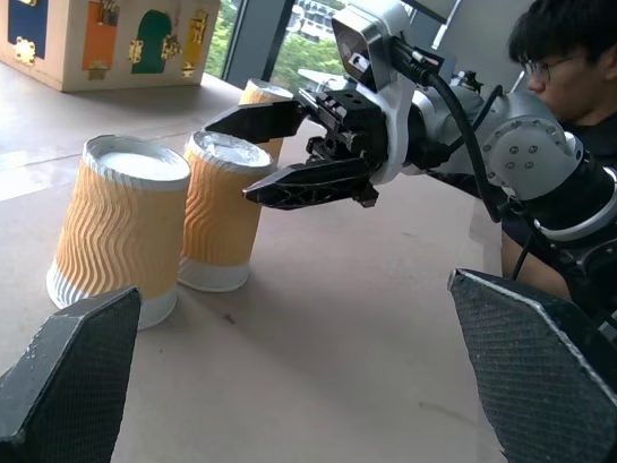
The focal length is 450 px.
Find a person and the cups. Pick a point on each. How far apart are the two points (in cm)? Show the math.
Person: at (573, 57), depth: about 82.9 cm
Cups: at (121, 232), depth: about 21.7 cm
Offset across the image: about 76.8 cm
Depth offset = 82.9 - 21.7 = 61.2 cm
Total distance = sqrt(offset across the image^2 + depth offset^2) = sqrt(76.8^2 + 61.2^2) = 98.2 cm
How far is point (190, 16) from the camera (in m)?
0.607
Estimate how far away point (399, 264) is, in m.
0.416
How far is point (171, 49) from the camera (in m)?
0.613
